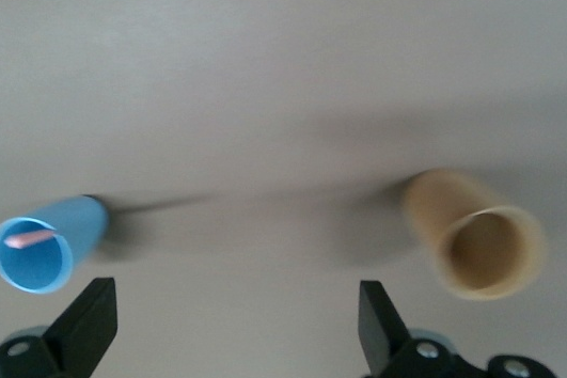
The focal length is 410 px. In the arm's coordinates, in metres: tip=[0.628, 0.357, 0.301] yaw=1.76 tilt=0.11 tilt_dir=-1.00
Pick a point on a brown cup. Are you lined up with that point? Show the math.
Brown cup: pixel (486, 245)
Going straight down, the gripper lands at: (285, 150)
Error right in the picture: about 0.197 m
Error up in the picture: about -0.078 m
Picture right, in the arm's axes = (cos(yaw), sin(yaw)) = (cos(1.76), sin(1.76)) = (-0.188, 0.982)
Picture up, in the arm's axes = (-sin(yaw), cos(yaw)) = (-0.982, -0.188)
Move = error right * picture right + error up * picture up = 0.197 * (-0.188, 0.982) + (-0.078) * (-0.982, -0.188) = (0.040, 0.208) m
Target = tip + move = (0.628, 0.357) + (0.040, 0.208) = (0.668, 0.565) m
Distance to move = sqrt(0.040^2 + 0.208^2) = 0.212 m
Lined up (within 0.02 m)? 0.212 >= 0.02, so no
